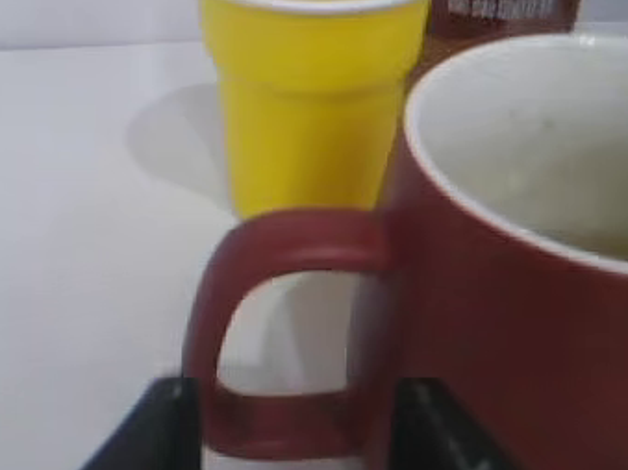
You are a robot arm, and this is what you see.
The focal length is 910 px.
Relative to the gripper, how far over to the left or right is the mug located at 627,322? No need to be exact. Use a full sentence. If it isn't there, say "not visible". The side-to-side move that centers the gripper on the mug located at 627,322 is 5 cm to the right.
